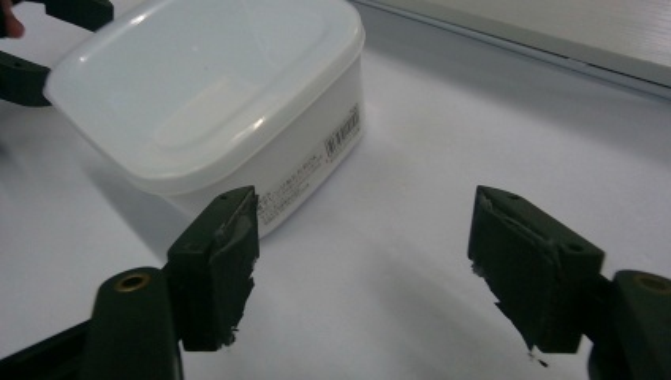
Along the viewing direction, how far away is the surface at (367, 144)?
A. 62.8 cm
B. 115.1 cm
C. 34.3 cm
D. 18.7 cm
D
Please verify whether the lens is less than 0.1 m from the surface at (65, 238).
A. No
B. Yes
A
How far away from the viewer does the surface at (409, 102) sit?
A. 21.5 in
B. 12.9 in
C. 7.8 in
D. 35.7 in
C
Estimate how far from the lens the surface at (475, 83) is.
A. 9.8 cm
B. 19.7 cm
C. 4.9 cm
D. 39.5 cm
B
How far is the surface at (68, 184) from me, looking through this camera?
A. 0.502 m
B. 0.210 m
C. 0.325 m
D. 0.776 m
B
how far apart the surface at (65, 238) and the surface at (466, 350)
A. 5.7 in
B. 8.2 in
B
